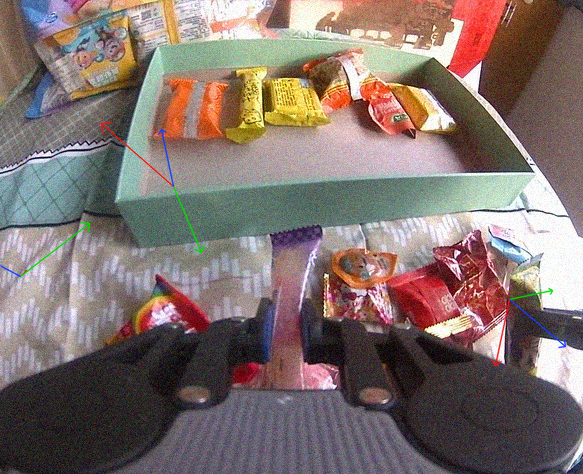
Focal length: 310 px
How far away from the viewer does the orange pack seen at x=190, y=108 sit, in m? 0.271 m
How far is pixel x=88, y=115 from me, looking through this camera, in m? 0.284 m
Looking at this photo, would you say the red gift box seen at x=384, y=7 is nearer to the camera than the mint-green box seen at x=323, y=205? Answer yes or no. no
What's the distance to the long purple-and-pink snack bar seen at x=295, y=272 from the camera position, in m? 0.138 m
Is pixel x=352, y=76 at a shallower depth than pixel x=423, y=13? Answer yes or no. yes
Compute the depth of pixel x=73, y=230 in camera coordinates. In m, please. 0.213 m
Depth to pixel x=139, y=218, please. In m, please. 0.185 m
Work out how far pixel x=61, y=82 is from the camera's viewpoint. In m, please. 0.278 m
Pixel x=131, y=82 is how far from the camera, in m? 0.321 m
